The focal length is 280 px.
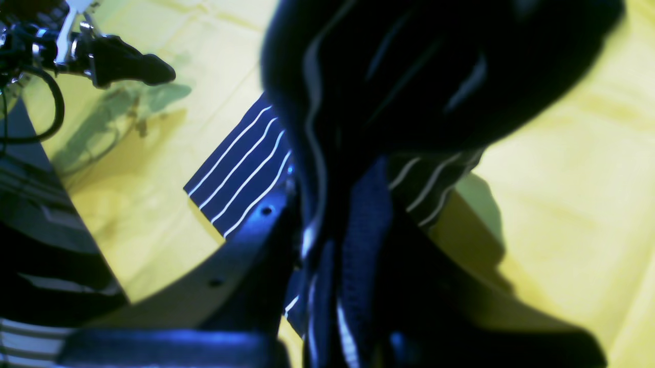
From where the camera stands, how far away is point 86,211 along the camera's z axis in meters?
0.385

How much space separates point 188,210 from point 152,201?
0.062 m

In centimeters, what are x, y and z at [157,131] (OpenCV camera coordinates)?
(-25.6, -7.9, 41.9)

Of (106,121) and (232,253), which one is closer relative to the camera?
(232,253)

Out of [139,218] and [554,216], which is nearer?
[554,216]

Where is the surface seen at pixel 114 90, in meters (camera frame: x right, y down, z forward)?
(-0.388, -0.171, 0.506)

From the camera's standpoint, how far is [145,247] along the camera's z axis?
1.074 feet

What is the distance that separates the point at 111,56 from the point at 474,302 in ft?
1.604

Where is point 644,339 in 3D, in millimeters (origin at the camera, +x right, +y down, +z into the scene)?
(217, 107, 187)

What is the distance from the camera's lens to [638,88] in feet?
0.827

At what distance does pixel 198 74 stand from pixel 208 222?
0.268 metres

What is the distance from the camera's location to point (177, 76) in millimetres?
466

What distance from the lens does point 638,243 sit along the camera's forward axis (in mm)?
206

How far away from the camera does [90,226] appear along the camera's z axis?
0.370 meters

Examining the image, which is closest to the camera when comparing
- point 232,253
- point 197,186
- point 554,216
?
point 232,253

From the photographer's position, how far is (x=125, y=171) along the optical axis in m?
0.399

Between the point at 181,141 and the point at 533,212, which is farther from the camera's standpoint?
the point at 181,141

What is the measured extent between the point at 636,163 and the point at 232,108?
17.09 inches

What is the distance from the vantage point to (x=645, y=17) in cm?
28.0

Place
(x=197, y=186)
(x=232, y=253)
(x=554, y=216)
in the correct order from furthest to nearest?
(x=197, y=186)
(x=554, y=216)
(x=232, y=253)

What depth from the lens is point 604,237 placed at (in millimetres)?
213

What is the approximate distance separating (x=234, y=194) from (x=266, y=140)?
0.250 ft

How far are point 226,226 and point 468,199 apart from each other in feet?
0.805
